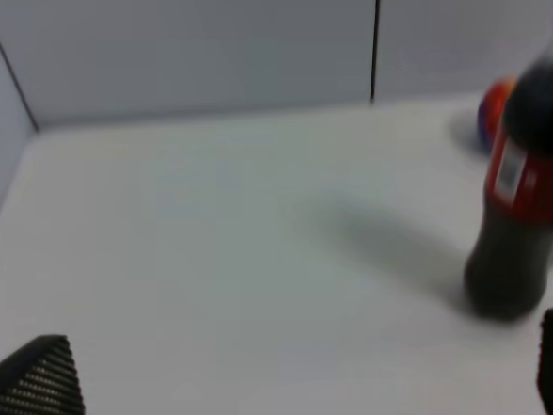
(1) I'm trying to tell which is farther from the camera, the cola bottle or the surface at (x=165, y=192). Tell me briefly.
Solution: The surface at (x=165, y=192) is deeper.
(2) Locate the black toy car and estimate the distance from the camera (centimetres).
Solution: This photo doesn't show any black toy car.
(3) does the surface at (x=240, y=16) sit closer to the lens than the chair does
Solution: I can't spot any chair.
